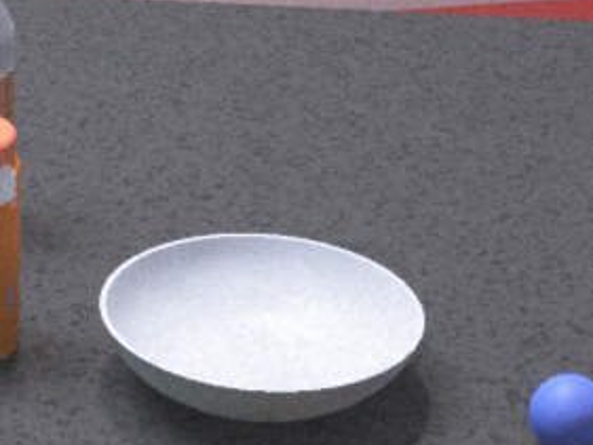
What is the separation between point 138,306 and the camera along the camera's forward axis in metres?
1.088

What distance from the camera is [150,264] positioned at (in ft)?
3.620

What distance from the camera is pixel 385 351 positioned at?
1.073 m

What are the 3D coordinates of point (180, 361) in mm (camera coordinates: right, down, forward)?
(-66, 79, 1075)

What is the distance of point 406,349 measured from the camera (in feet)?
3.443

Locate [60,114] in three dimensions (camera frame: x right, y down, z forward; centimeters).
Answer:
(-17.5, -8.0, 139.3)

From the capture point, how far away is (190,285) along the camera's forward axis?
111.9 cm

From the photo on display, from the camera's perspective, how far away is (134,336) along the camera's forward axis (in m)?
1.068

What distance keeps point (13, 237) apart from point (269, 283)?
0.171 m

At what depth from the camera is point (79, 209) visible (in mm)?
1252

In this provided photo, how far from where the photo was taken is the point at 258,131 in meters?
1.390
